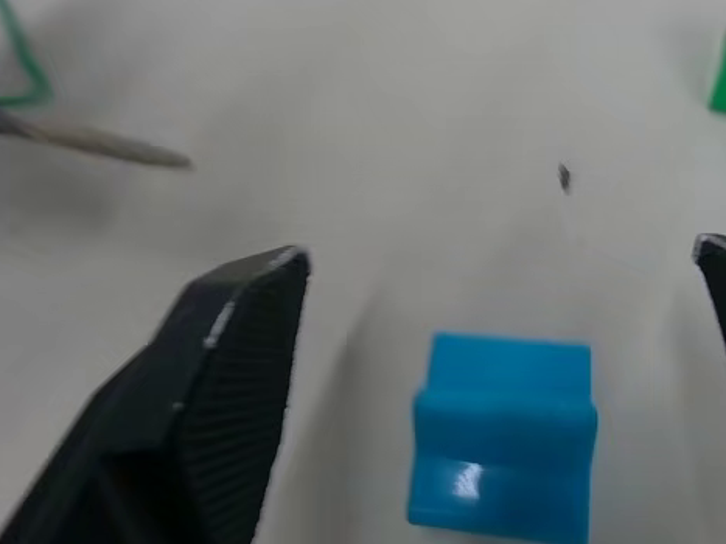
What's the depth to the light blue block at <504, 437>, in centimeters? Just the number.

10.1

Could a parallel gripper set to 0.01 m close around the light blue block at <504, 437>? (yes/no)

no

